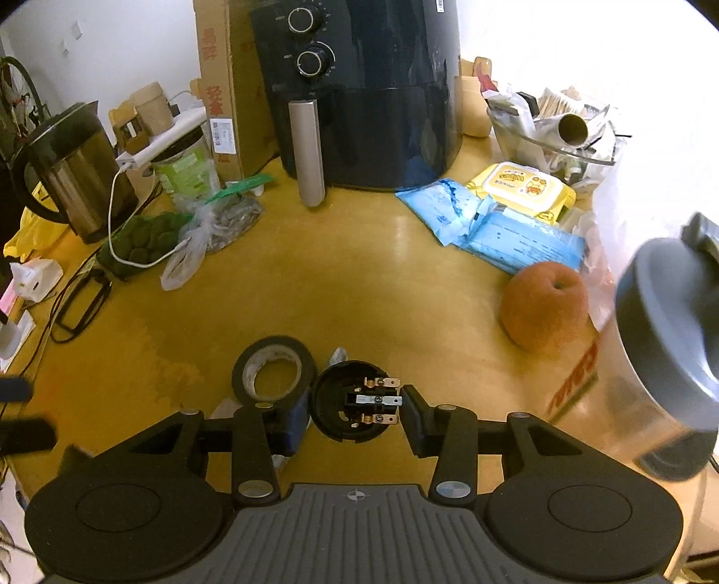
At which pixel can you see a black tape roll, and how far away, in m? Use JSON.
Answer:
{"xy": [272, 369], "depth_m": 0.296}

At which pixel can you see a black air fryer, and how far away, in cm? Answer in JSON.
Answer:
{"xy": [360, 90], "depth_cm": 32.1}

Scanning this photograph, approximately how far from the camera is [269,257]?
38.9cm

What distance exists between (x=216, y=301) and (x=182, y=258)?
0.106 meters

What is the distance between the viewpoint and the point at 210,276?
1.255ft

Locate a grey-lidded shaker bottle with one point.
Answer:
(652,369)

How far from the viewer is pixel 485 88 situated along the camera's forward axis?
347 mm

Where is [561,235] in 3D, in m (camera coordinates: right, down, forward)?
(0.213, -0.080, 0.296)

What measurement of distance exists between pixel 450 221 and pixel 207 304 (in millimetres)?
286

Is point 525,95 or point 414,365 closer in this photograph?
point 414,365

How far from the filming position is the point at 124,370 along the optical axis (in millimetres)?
313

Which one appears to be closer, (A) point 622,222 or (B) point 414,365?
(A) point 622,222

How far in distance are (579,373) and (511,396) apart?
0.323 ft

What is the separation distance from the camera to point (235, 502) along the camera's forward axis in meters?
0.052

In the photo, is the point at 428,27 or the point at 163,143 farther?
the point at 163,143

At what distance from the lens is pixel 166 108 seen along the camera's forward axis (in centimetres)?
37.4

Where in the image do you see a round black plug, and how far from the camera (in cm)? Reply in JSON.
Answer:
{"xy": [352, 407], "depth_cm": 14.1}

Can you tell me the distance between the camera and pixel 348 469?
0.770ft

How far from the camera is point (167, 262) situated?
1.346ft

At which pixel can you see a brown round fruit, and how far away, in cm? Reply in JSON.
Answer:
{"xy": [544, 306], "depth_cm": 23.1}

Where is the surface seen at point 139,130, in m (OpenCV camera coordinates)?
(-0.299, -0.251, 0.346)

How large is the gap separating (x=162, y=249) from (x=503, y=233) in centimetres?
42.6

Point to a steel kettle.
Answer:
(67, 175)
